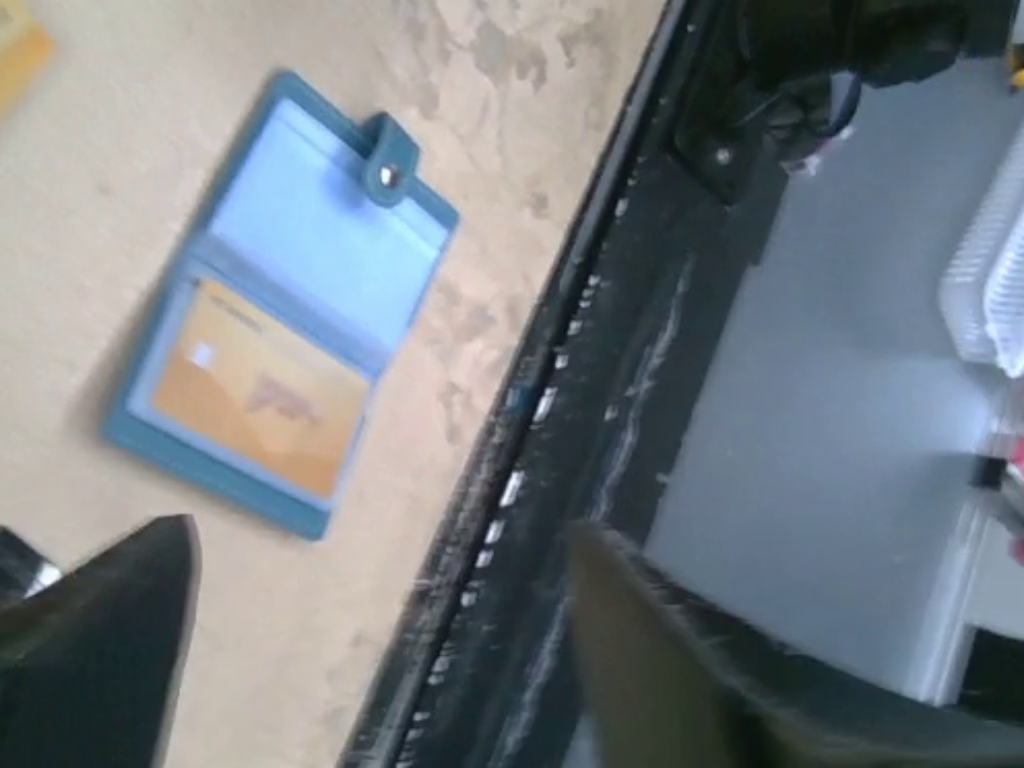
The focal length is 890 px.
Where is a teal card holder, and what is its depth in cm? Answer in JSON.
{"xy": [323, 232], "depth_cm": 35.3}
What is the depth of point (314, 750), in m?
0.385
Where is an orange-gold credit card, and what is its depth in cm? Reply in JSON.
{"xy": [254, 391], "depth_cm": 33.6}
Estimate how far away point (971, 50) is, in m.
0.413
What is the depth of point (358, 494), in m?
0.387
